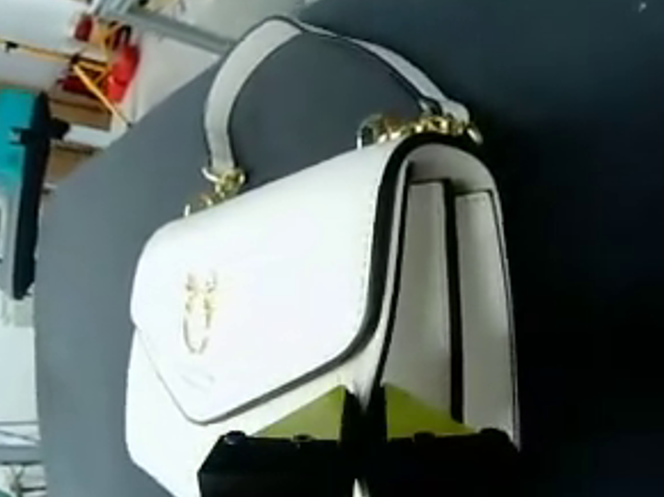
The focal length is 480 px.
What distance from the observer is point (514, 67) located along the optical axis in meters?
0.156

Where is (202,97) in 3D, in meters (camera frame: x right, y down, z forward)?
(-0.096, -0.109, 0.335)

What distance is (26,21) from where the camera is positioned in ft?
9.144

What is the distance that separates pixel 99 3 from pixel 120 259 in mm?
750

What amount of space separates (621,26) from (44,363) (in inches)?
37.63

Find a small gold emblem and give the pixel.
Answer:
(202, 308)

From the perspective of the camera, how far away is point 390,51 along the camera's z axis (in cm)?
19.5

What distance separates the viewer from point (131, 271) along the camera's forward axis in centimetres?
41.5

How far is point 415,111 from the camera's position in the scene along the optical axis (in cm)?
18.7

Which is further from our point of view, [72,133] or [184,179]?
[72,133]

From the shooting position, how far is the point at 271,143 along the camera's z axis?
0.263 meters

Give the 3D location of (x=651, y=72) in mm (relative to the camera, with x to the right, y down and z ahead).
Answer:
(98, -53, 118)

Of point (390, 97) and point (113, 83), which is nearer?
point (390, 97)

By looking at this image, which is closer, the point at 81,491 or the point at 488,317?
the point at 488,317

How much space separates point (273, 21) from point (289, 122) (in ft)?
0.215

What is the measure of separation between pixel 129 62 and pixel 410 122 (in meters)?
3.258

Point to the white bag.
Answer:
(291,243)

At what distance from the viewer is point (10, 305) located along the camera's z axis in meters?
2.608

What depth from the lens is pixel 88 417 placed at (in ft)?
1.713
